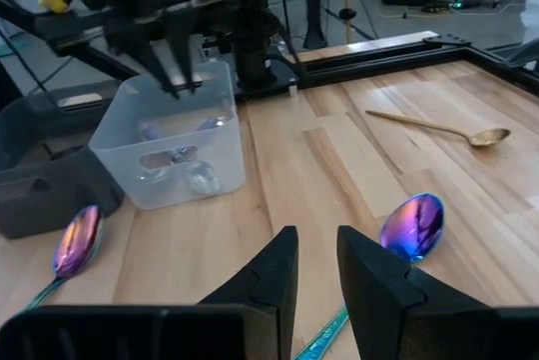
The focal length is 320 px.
**If the gold spoon at (487, 138) were turned to face the iridescent spoon at (79, 244), would it be facing to the right or left in the photo?**
left

**In a top-bottom mirrored copy of this photo, which side shows the iridescent spoon at (79, 244), right or left?**
left

**Relative to the gold spoon at (487, 138), is the camera's pointing error a rightward one?**
no

**If the photo were flipped upside down, which of the gold spoon at (487, 138) or the iridescent spoon at (79, 244) would end up nearer the bottom edge?**
the gold spoon

